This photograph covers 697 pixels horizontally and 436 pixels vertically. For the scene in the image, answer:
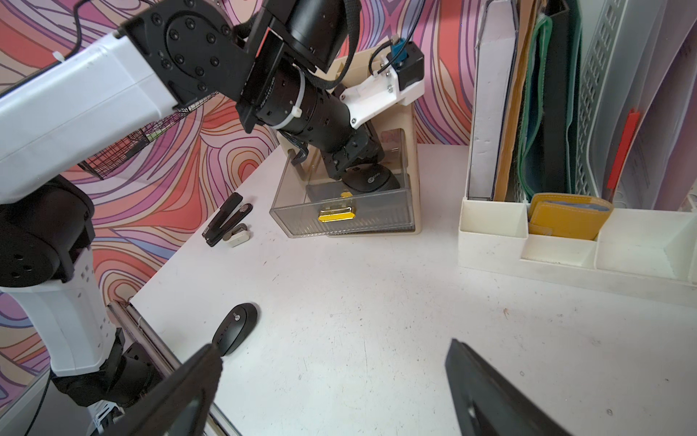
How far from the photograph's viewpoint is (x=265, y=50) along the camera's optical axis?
21.1 cm

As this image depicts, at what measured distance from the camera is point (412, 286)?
43.5 centimetres

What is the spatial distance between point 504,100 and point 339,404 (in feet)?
1.583

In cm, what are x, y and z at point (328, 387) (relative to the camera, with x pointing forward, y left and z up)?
(37.3, 1.2, -24.2)

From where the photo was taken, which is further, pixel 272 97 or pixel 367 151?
pixel 367 151

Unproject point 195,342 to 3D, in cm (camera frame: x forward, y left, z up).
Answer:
(49.9, 29.0, -23.9)

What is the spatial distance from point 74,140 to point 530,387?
537 millimetres

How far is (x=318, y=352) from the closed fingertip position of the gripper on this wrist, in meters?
0.356

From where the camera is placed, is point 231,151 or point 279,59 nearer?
point 279,59

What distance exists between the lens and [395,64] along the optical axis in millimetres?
268

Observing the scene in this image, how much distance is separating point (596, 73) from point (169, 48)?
542 mm

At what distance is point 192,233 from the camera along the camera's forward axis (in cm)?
79.5

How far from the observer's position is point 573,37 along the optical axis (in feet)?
0.788

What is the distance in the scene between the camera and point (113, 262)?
0.646 m

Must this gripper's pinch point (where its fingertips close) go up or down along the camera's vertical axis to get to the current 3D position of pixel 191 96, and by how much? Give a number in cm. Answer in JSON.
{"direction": "up", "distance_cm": 14.5}

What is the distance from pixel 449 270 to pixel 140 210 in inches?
30.97

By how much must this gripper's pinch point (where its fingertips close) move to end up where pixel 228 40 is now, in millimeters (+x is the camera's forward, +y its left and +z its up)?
(95, 85, 179)

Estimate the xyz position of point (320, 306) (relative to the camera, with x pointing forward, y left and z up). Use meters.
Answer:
(0.465, 0.031, -0.158)

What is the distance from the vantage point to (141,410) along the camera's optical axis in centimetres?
6.3

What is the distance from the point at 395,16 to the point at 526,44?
0.395 m

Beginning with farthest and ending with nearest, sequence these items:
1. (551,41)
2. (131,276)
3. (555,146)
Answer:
(131,276) > (555,146) > (551,41)

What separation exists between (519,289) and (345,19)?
421 mm

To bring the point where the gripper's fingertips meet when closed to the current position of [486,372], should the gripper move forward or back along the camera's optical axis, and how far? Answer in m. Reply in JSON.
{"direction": "back", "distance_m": 0.020}

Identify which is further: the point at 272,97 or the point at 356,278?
the point at 356,278

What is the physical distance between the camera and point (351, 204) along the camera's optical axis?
1.009ft

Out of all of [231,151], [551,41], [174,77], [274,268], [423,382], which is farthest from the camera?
[231,151]

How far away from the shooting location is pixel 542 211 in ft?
1.121
